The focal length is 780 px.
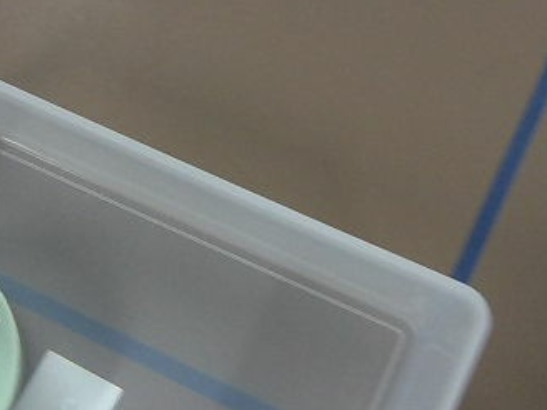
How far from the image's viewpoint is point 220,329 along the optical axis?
43.1 centimetres

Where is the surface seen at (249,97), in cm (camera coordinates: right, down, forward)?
(-1.4, -6.4, 45.5)

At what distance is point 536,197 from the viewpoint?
0.44 meters

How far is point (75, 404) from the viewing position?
1.395 ft

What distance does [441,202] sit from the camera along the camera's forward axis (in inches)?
17.42

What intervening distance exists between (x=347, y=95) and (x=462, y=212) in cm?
9.5

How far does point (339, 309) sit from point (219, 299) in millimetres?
66

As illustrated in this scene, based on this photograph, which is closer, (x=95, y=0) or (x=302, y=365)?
(x=302, y=365)

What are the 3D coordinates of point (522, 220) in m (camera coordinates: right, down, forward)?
(0.141, 0.009, 0.440)

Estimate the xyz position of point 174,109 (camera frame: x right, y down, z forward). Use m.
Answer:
(-0.058, -0.057, 0.455)

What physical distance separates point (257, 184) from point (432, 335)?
12.8 centimetres

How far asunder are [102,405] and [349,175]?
7.25 inches

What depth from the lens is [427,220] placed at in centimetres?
44.1

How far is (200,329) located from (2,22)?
0.722ft

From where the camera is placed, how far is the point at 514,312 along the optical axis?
431 mm

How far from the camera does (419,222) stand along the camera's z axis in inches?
17.34

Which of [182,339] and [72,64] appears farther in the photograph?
[72,64]

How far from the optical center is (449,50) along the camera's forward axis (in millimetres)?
459

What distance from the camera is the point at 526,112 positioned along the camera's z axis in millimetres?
452

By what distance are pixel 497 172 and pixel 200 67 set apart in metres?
0.18
